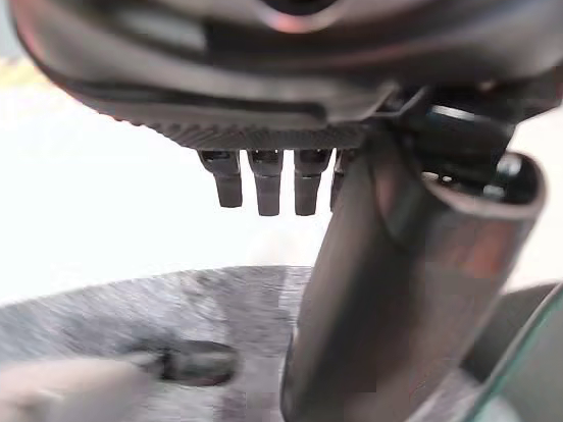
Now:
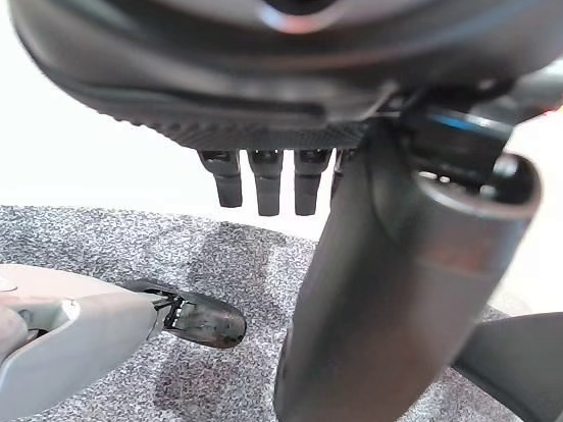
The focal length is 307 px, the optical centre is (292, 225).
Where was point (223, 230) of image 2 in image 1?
[205, 277]
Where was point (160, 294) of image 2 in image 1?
[153, 349]
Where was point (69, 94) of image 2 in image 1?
on the gripper
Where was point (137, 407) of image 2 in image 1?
out of view
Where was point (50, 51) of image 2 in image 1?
on the gripper
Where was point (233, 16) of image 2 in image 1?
on the gripper
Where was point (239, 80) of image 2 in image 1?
on the gripper
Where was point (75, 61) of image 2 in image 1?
on the gripper
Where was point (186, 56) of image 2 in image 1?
on the gripper
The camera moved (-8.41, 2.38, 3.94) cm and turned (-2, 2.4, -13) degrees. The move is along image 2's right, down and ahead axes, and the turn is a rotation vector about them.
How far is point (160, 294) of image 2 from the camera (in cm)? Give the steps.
Same point in image 1: (153, 349)
Lens distortion: small
Corrected for the turn = (153, 349) rotated by (2, -2.4, 13) degrees = (115, 303)
Shift in x = 115 - 160 = -45 px
Pixels from centre = 115 - 292 = -177 px
Depth = (focal length × move right - pixels from centre × move ahead) / shift = (307 × (-8.41) - (-177) × 3.94) / (-45) = (-2581.87 - (-697.38)) / (-45) = -1884.49 / (-45) = 41.9 cm
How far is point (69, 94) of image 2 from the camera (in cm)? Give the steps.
Same point in image 1: it moves with the camera, so can't triangulate
Estimated depth ≈ 5.5 cm
